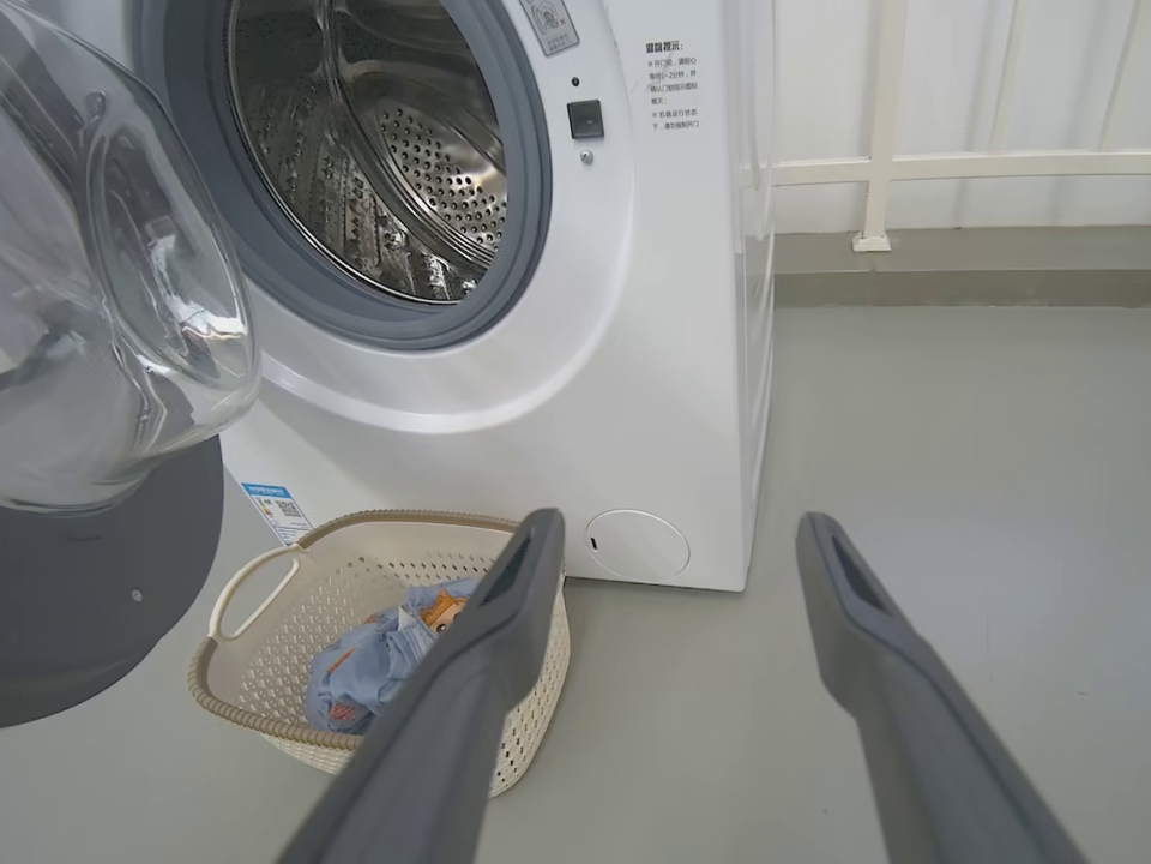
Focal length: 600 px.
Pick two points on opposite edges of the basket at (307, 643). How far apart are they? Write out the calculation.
Actual size ≈ 21.9 cm
Opposite edges: (246, 728), (406, 511)
Size in the image = √((406 − 246)² + (728 − 511)²) = 270 px
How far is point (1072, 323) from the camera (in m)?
1.029
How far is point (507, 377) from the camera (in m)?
0.513
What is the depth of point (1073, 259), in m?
1.085
